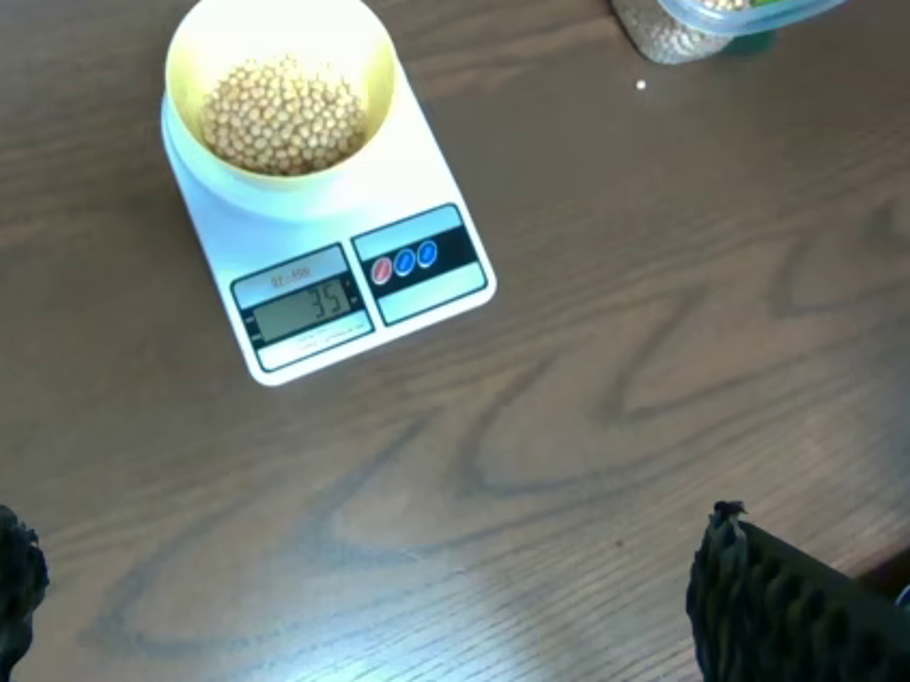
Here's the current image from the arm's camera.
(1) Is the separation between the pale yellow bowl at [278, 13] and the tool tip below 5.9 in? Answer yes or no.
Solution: no
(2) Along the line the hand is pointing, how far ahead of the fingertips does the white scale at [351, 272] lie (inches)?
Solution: The white scale at [351, 272] is 11.8 in ahead.
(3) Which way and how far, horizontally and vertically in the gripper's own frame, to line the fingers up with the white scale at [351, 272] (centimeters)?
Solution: Go 1.3 cm to the left and 8.3 cm down.
